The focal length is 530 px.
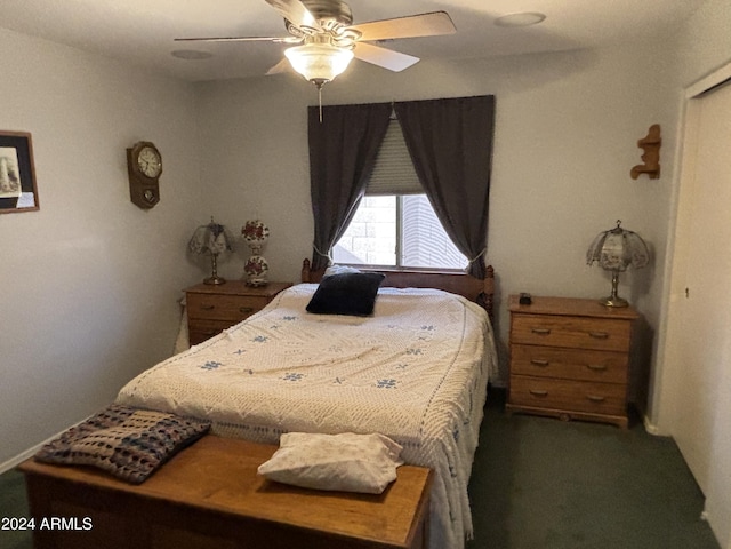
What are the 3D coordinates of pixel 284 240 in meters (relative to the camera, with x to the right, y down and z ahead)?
(-0.64, -0.27, 4.17)

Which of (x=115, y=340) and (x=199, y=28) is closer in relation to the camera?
(x=199, y=28)

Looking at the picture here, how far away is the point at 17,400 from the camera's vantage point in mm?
2895

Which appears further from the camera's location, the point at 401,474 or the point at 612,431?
the point at 612,431

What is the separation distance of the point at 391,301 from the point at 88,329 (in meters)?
1.94

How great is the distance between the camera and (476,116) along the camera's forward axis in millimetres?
3568

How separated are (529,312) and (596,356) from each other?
47 cm

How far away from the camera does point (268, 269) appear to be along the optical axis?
13.9 ft

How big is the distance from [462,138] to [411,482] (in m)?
2.52

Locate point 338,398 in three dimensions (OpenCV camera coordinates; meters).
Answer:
(-0.11, 0.49, 2.10)

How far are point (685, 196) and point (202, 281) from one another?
3.45 m

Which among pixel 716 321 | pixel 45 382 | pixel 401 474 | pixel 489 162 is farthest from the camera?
pixel 489 162

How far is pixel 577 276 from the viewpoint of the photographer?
3.58 metres

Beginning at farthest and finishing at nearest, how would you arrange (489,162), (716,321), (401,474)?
1. (489,162)
2. (716,321)
3. (401,474)

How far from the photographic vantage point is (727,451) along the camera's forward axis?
2.19 m

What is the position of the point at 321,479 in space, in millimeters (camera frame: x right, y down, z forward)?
(-141, 659, 1689)

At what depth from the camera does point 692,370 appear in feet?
9.02

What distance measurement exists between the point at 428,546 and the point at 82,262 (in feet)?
8.60

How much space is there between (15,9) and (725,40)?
125 inches

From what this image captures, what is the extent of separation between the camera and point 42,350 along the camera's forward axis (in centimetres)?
302

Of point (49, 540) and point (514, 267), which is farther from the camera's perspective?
point (514, 267)

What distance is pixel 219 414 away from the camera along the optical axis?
2.13 meters

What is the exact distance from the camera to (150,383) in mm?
2279
